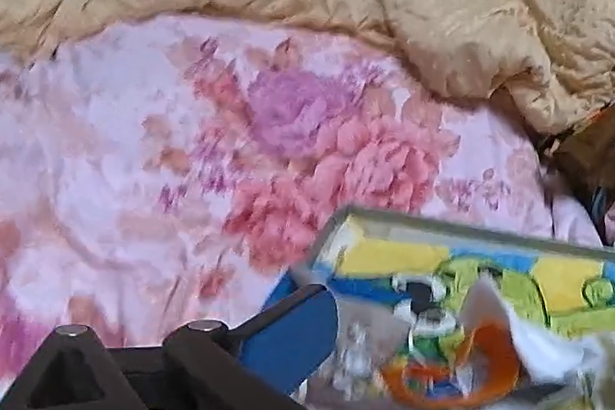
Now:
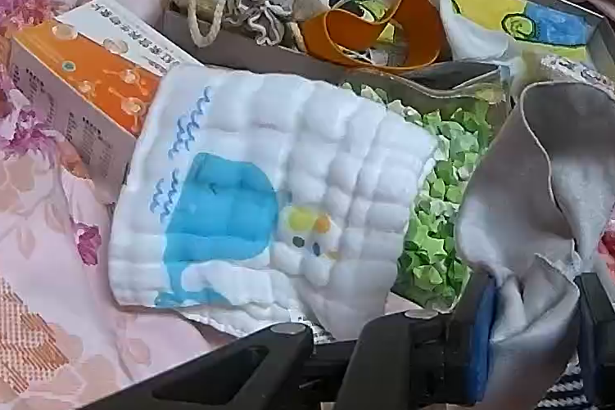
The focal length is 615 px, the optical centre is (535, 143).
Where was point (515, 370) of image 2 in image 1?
out of view
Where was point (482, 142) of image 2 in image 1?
out of view
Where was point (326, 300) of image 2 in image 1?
out of view
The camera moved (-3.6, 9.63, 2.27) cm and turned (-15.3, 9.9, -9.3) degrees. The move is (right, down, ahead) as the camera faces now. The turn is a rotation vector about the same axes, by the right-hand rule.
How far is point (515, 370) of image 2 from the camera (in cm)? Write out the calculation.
Match in image 1: out of view, so can't triangulate
Estimated depth ≈ 13.2 cm
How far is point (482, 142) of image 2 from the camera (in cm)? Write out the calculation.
Match in image 1: out of view, so can't triangulate
Estimated depth ≈ 34.1 cm
